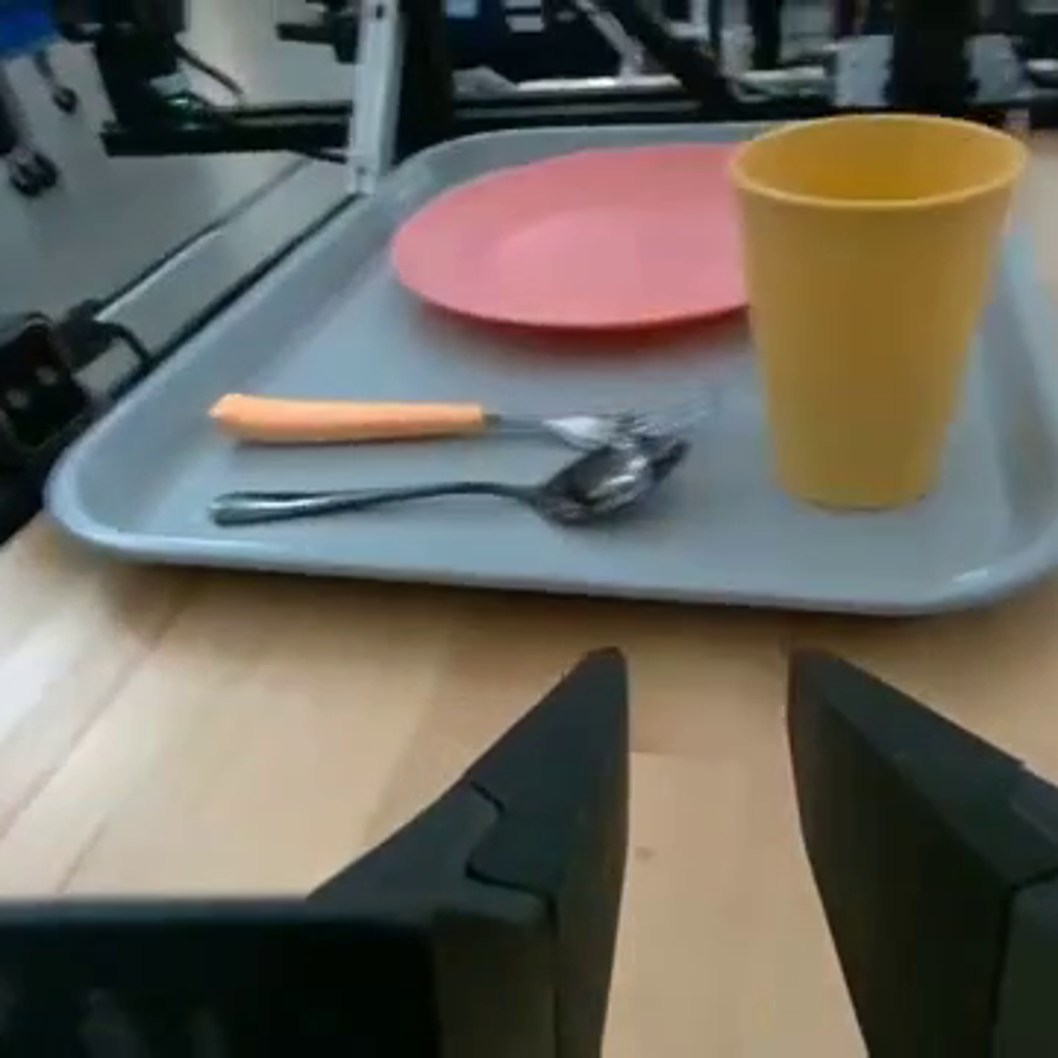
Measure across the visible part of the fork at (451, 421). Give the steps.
Actual size ~ 18.7 cm
Endpoints: (212, 419), (691, 425)
Apparent size = sqrt((691 - 212)**2 + (425 - 419)**2) = 479 px
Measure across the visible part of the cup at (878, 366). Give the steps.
Actual size ~ 12.3 cm
Endpoints: (878, 116), (878, 506)
Apparent size = 506 - 116 = 390 px
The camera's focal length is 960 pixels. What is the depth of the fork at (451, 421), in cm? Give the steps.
Depth = focal length * actual size / apparent size = 960 * 18.7 / 479 = 37.5 cm
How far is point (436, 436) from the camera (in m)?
0.371
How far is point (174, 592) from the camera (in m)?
0.317
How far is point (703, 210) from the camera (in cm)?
54.3
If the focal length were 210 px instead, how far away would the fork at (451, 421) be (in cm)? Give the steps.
Depth = focal length * actual size / apparent size = 210 * 18.7 / 479 = 8.2 cm
